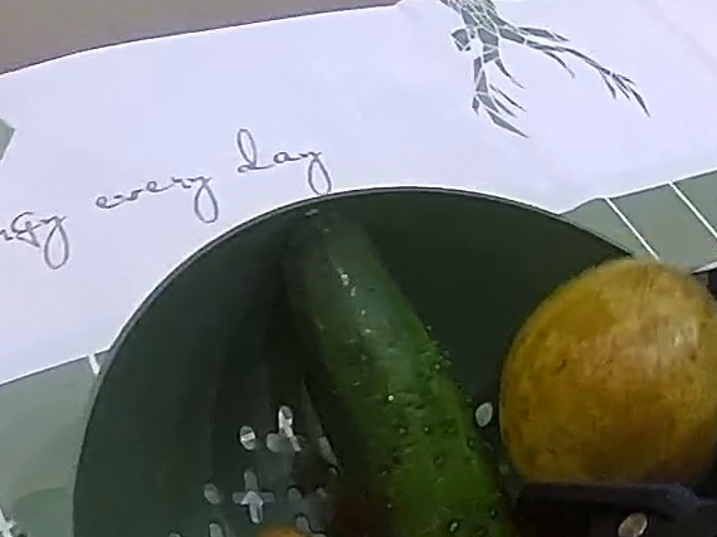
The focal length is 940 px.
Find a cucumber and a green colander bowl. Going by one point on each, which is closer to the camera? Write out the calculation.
Cucumber: pixel (395, 415), depth ≈ 23.3 cm
Green colander bowl: pixel (200, 449), depth ≈ 27.8 cm
Comparison: 23.3 < 27.8
Closer: cucumber
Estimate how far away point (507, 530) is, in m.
0.239
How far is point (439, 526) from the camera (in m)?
0.233
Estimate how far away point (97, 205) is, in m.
0.351
